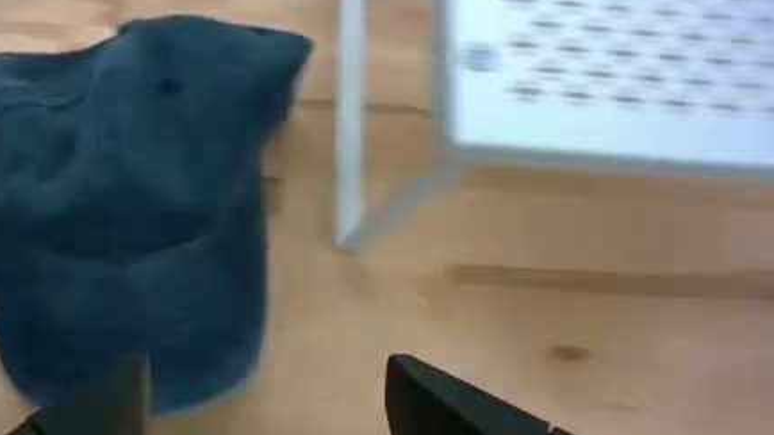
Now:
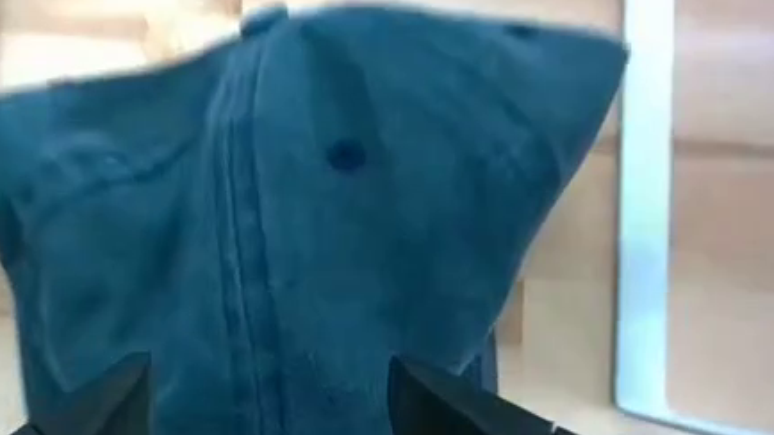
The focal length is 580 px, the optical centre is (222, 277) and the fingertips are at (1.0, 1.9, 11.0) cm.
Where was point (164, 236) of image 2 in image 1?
[67, 138]
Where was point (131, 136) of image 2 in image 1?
[48, 89]
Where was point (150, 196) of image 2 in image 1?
[59, 118]
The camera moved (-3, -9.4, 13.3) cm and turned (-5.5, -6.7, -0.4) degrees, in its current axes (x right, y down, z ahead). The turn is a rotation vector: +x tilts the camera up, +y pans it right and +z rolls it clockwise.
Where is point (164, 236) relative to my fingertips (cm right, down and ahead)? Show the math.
Match in image 1: (67, 138)
Lens distortion: small
With the camera's turn undone = (67, 138) rotated by (5.5, 6.7, 0.4) degrees = (136, 81)
Disparity in y = 81 - 236 = -155 px
Pixels from centre = 81 - 277 = -196 px
Depth = (focal length * move down - pixels from centre * move ahead) / disparity = (580 * (-9.4) - (-196) * 13.3) / (-155) = (-5452 - (-2606.8)) / (-155) = -2845.2 / (-155) = 18.4 cm
Right of the camera = (x - centre x) * depth / focal length = (164 - 222) * 18.4 / 580 = -1.8 cm
Down from the camera = (y - centre y) * depth / focal length = (236 - 277) * 18.4 / 580 = -1.3 cm
Offset = (right, down, depth) - fingertips = (-1.8, -1.3, 18.4) - (1.0, 1.9, 11.0) = (-2.8, -3.2, 7.4) cm
Between the fingers? no
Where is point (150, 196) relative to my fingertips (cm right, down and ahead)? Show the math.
Match in image 1: (59, 118)
Lens distortion: small
With the camera's turn undone = (59, 118) rotated by (5.5, 6.7, 0.4) degrees = (128, 60)
Disparity in y = 60 - 196 = -136 px
Pixels from centre = 60 - 277 = -217 px
Depth = (focal length * move down - pixels from centre * move ahead) / disparity = (580 * (-9.4) - (-217) * 13.3) / (-136) = (-5452 - (-2886.1)) / (-136) = -2565.9 / (-136) = 18.9 cm
Right of the camera = (x - centre x) * depth / focal length = (150 - 222) * 18.9 / 580 = -2.3 cm
Down from the camera = (y - centre y) * depth / focal length = (196 - 277) * 18.9 / 580 = -2.6 cm
Offset = (right, down, depth) - fingertips = (-2.3, -2.6, 18.9) - (1.0, 1.9, 11.0) = (-3.3, -4.5, 7.9) cm
Between the fingers? no
